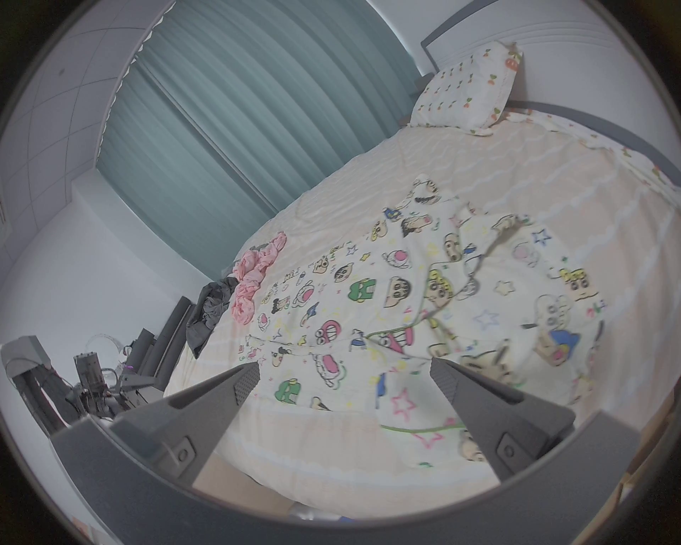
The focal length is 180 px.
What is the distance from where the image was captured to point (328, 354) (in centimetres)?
24.6

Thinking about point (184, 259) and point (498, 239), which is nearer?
point (498, 239)

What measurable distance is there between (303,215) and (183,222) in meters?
1.881

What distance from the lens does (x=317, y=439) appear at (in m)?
0.179

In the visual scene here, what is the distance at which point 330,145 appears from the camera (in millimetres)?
1269

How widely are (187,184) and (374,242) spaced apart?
2105 mm

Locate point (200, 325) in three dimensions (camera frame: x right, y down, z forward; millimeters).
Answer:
(-594, 222, 650)

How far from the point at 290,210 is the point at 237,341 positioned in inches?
36.59

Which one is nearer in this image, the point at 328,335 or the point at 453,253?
the point at 453,253

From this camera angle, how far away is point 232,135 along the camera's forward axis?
1164 mm

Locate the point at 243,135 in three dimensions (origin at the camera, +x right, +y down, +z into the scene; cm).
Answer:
(-79.5, -112.5, 117.6)

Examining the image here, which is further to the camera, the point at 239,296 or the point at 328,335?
the point at 239,296

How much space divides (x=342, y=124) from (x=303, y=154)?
394 mm

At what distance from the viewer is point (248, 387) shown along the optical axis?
0.263 feet

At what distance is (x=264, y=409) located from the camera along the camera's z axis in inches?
10.01

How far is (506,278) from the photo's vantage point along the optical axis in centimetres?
16.6

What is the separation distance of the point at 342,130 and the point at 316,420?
5.302 ft

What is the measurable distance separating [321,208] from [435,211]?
0.554 m

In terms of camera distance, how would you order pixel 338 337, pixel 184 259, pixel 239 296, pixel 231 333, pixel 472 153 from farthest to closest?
pixel 184 259
pixel 239 296
pixel 231 333
pixel 472 153
pixel 338 337

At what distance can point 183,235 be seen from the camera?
1.834m

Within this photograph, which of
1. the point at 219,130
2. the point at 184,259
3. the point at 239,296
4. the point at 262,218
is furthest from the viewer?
the point at 184,259

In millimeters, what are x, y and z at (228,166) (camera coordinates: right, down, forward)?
(-996, -947, 1342)

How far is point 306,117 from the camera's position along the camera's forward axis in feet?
3.667
